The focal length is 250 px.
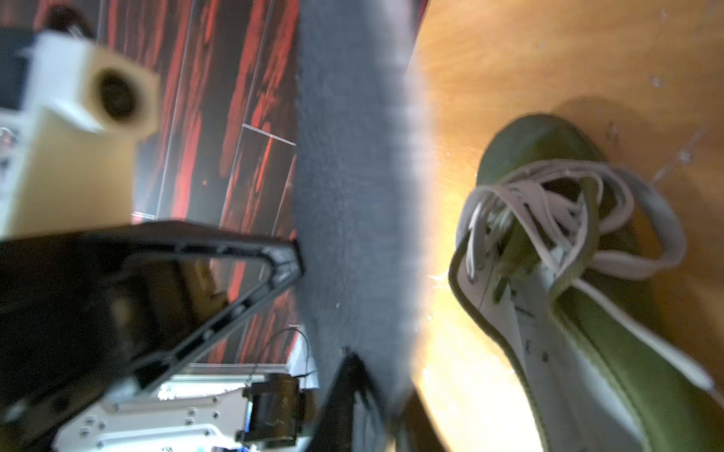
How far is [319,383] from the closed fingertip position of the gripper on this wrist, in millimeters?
26

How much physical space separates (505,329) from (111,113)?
0.226m

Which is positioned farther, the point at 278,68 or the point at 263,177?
the point at 263,177

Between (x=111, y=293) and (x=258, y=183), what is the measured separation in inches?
20.36

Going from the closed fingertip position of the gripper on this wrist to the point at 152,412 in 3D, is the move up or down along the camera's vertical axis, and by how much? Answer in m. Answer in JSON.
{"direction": "down", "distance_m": 0.169}

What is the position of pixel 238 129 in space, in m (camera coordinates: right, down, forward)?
(-0.258, -0.181, 0.519)

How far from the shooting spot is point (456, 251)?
0.177 meters

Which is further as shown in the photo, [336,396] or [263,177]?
[263,177]

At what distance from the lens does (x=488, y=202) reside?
0.154m

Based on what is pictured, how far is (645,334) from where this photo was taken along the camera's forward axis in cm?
9.9

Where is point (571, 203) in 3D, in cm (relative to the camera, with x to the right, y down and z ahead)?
(10.1, -1.0, 12.4)

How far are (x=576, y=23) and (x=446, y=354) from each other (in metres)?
0.306

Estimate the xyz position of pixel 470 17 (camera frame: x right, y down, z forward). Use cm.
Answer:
(14.7, -26.7, 35.1)

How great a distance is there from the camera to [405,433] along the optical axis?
0.063 metres

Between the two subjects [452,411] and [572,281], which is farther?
[452,411]

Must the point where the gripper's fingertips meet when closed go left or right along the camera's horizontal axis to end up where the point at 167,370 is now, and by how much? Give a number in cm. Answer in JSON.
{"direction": "left", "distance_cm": 7.8}

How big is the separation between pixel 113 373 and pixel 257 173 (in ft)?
1.696

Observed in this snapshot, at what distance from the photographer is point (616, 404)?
0.138 metres

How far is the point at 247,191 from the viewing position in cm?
57.2

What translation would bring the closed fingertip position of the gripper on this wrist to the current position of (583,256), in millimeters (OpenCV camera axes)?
(91, -38, 12)

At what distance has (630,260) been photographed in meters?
0.112

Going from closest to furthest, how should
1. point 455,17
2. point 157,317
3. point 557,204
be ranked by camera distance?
point 157,317
point 557,204
point 455,17

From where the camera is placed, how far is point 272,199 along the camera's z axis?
1.955 feet

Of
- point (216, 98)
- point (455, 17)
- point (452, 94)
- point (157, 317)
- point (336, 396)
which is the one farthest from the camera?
point (216, 98)

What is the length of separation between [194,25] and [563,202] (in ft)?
1.907

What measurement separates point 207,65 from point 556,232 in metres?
0.577

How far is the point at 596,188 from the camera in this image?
0.388 feet
